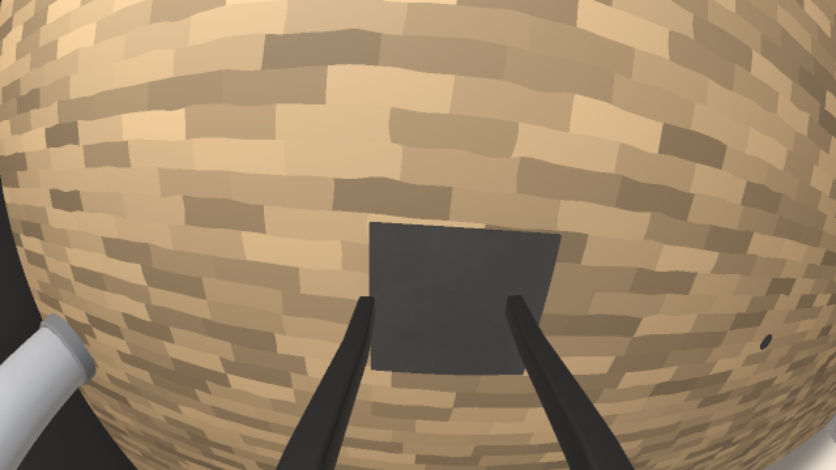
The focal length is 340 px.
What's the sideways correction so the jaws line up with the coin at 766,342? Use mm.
340 mm right
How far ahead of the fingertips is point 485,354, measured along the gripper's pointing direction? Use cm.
about 3.0 cm
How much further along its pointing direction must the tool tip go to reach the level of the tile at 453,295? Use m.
about 0.031 m
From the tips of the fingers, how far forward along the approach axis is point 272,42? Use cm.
about 4.0 cm
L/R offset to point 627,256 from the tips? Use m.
0.111 m right
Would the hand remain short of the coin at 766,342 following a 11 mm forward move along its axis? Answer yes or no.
yes
